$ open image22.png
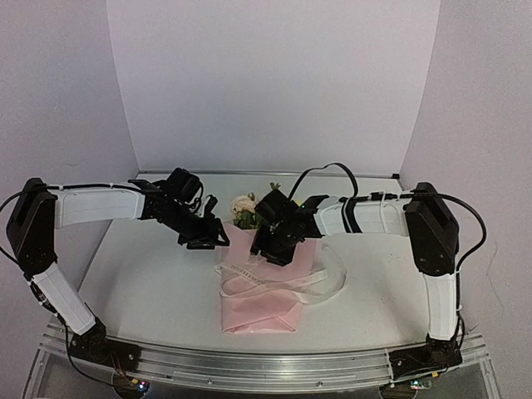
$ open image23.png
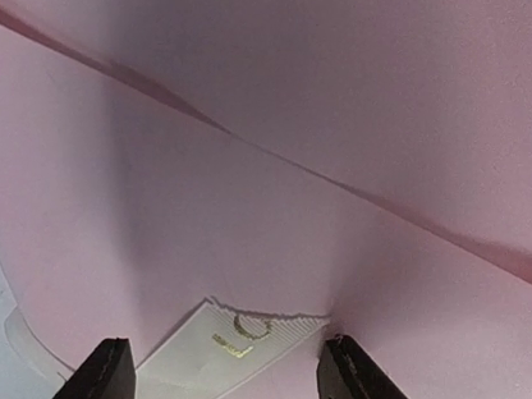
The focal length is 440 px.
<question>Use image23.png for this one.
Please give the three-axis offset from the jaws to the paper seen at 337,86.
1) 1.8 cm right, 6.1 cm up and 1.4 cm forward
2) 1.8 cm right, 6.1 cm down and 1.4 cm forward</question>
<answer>1</answer>
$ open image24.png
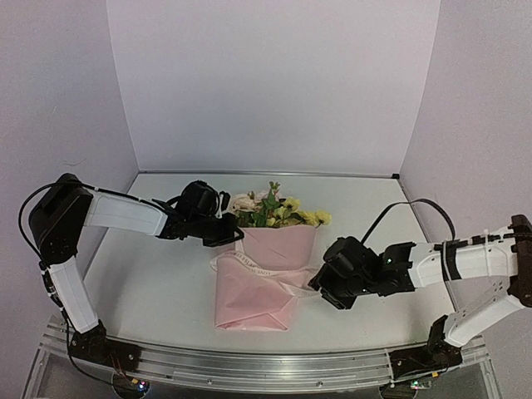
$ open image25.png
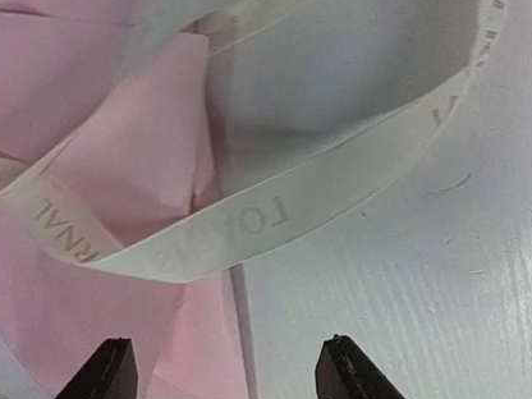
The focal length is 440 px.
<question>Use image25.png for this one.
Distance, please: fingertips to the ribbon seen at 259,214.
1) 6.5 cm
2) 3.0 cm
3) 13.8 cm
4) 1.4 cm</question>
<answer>1</answer>
